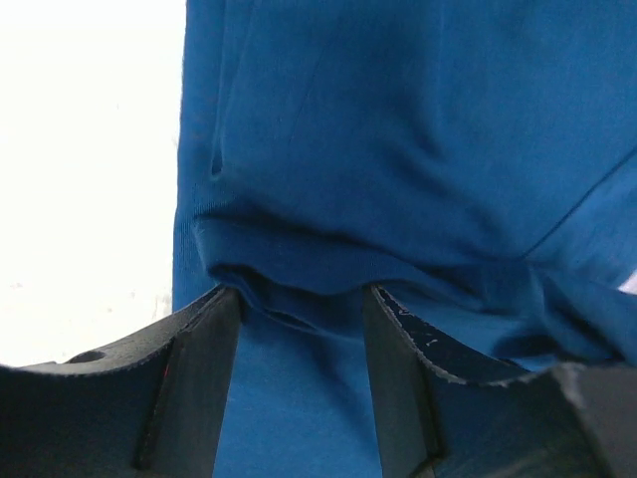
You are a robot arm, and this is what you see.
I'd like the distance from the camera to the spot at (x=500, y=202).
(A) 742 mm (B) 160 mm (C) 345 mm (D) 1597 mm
(B) 160 mm
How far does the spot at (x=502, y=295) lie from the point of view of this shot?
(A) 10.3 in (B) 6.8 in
(B) 6.8 in
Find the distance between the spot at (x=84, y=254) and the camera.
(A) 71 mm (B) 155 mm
(B) 155 mm
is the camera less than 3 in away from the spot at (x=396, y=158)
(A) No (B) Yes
(A) No
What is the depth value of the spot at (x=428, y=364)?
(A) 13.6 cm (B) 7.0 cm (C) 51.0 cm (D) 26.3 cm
(B) 7.0 cm
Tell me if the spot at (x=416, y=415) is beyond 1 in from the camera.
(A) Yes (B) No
(A) Yes
